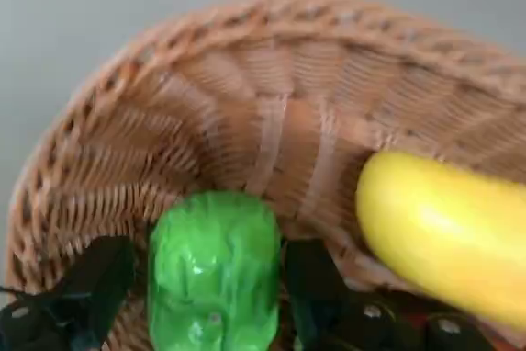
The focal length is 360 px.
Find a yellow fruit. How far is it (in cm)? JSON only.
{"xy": [445, 224], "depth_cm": 14.9}
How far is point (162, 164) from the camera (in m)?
0.202
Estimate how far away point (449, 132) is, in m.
0.177
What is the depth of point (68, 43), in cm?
21.5
